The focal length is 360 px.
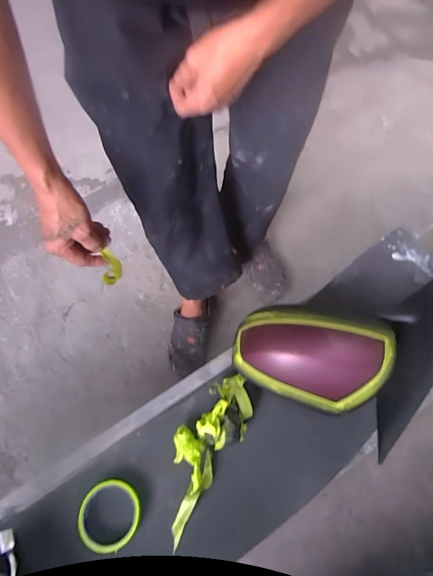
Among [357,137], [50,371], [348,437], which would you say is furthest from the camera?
[357,137]

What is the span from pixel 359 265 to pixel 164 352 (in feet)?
1.799

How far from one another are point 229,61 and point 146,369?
2.500 ft

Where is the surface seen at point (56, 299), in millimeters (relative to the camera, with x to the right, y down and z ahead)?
(-482, 36, 1088)

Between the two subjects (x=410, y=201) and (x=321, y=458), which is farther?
(x=410, y=201)

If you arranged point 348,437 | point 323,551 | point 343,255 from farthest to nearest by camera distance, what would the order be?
point 343,255 → point 323,551 → point 348,437

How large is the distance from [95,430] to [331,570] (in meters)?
0.613

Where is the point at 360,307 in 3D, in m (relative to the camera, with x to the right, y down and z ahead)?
(0.244, 0.034, 0.613)

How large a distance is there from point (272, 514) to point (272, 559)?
0.313 m

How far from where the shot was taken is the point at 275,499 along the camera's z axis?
58.2 cm

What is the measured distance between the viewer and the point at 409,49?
1.658 meters

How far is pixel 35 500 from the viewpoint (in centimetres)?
56.5

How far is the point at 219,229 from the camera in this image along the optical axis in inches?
29.25

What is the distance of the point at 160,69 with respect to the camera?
0.470 meters

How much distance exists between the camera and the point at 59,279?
1116mm

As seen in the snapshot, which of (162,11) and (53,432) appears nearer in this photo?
(162,11)

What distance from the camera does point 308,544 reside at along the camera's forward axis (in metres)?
0.797

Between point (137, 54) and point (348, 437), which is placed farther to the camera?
point (348, 437)

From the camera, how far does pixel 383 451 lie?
559 mm

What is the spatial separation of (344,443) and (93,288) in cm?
82.0

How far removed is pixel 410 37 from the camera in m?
1.738

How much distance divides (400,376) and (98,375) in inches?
29.32

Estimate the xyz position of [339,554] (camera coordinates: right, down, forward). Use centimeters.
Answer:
(26.6, 57.9, 78.3)
